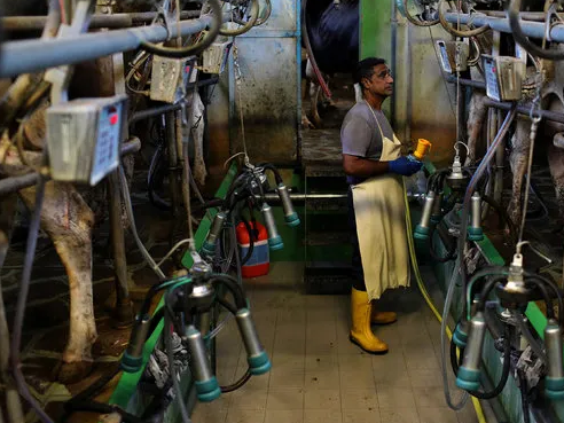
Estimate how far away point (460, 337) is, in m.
2.98
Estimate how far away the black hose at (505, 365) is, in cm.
361.9
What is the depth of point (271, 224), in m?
3.92
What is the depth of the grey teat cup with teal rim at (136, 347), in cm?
258.8
